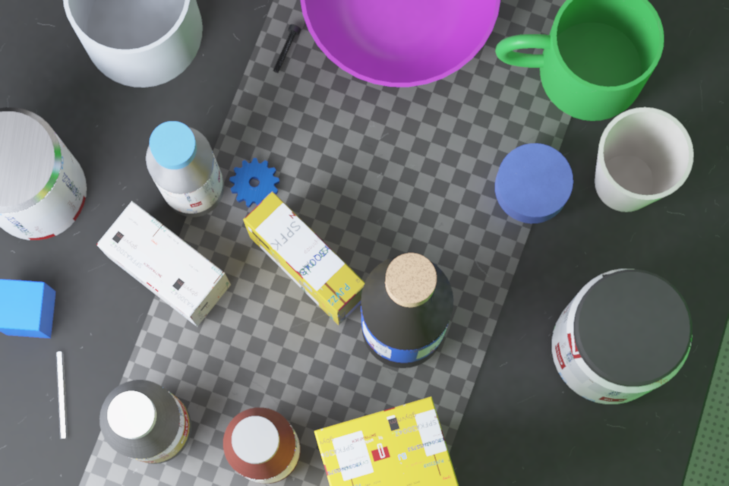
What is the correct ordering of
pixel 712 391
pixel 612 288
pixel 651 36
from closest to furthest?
1. pixel 612 288
2. pixel 651 36
3. pixel 712 391

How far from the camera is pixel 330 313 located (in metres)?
1.18

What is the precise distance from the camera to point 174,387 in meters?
1.20

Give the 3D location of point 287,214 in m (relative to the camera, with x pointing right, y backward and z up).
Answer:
(-0.054, -1.149, 0.020)

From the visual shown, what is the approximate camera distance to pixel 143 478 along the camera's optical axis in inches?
46.73

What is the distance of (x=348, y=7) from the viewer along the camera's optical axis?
4.083 feet

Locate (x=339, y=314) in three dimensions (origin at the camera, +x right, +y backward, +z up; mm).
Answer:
(-17, -1159, -50)

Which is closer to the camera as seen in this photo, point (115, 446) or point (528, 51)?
point (115, 446)

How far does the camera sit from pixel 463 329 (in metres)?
1.21

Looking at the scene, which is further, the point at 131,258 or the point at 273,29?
the point at 273,29

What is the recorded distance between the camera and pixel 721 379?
196.1cm

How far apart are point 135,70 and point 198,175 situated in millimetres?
121

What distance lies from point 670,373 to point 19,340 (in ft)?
1.54

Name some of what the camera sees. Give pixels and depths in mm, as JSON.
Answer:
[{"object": "bolt", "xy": [287, 45], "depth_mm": 1237}, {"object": "block", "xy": [26, 308], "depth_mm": 1166}]

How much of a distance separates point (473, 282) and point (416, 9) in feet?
0.69

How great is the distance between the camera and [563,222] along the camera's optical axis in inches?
48.09

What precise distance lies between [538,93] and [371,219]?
15.8 cm

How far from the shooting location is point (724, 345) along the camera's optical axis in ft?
6.46
